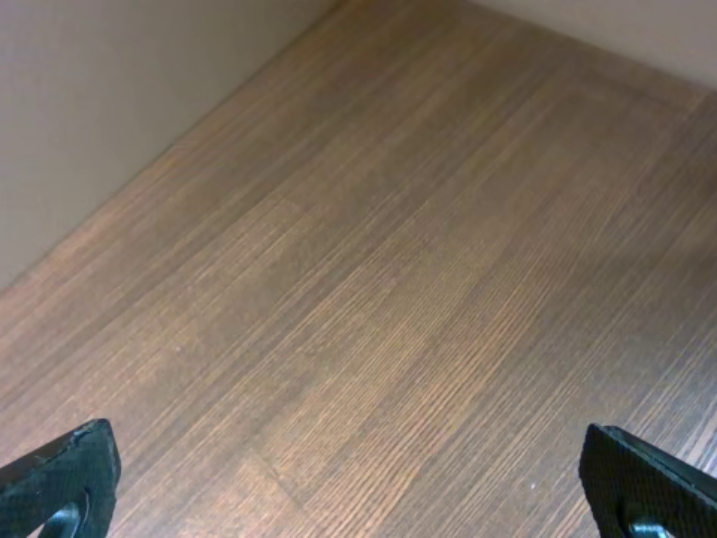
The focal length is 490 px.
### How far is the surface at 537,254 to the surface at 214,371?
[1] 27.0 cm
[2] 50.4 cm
[1]

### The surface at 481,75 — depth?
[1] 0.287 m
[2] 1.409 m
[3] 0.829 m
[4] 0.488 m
[4]

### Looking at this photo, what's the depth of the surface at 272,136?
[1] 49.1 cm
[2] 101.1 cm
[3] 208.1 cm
[1]

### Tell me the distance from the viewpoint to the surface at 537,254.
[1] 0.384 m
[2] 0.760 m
[1]

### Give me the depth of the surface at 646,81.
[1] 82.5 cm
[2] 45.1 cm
[2]

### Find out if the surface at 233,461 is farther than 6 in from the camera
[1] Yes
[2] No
[1]

